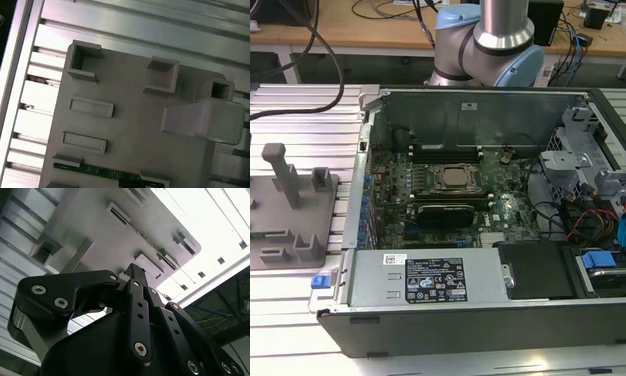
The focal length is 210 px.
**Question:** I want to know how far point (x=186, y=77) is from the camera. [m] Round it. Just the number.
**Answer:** 0.28

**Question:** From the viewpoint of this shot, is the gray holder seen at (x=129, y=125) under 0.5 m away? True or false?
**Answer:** True

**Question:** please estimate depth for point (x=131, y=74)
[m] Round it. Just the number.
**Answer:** 0.28

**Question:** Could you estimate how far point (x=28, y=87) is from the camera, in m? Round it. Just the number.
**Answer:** 0.28

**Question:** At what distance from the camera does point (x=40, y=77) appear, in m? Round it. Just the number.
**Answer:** 0.28

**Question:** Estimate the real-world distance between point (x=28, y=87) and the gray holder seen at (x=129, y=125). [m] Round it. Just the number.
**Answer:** 0.14

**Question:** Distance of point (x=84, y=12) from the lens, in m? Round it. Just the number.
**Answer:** 0.29

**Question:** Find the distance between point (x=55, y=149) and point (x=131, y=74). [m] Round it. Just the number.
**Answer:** 0.14

